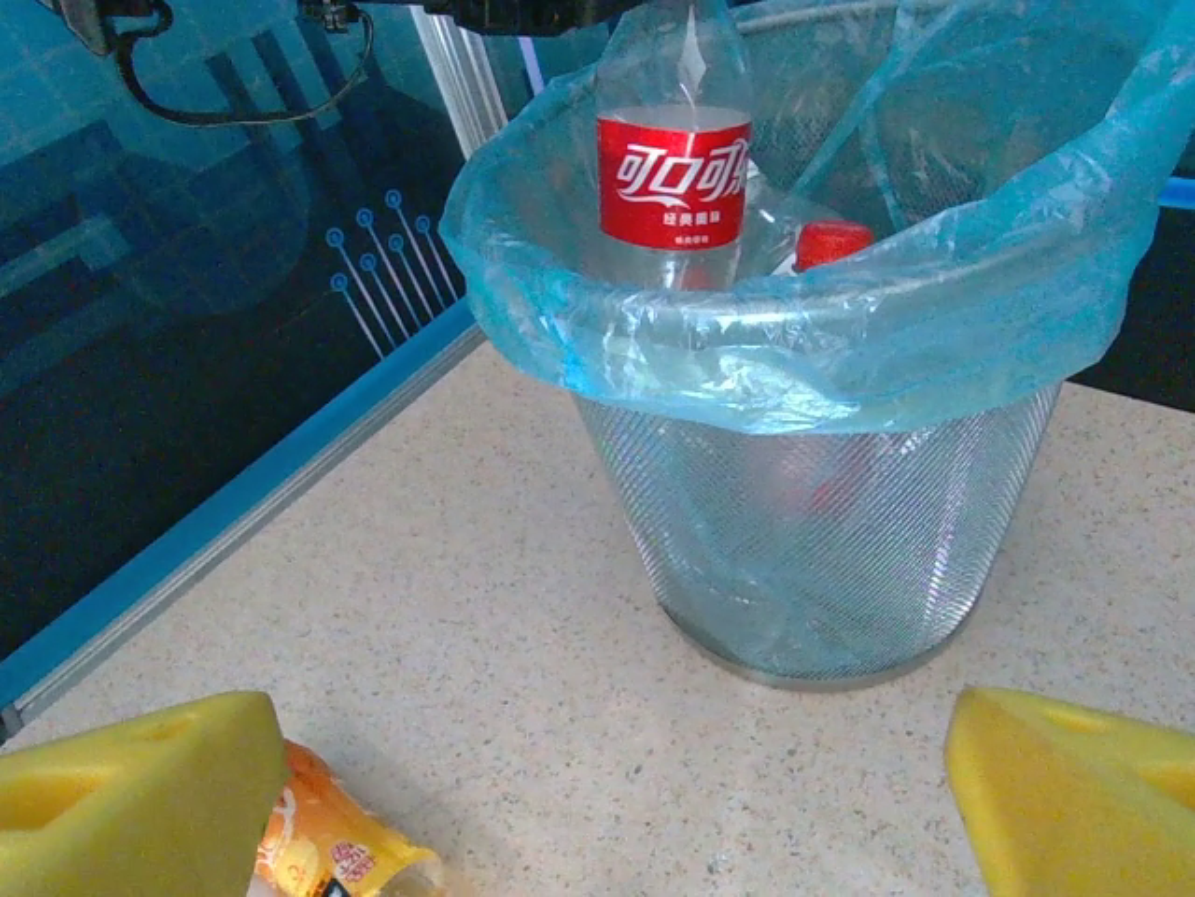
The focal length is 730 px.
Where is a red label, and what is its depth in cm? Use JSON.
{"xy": [669, 182], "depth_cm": 28.0}
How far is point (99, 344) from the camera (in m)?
0.576
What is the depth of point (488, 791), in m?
0.420
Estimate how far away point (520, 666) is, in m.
0.472
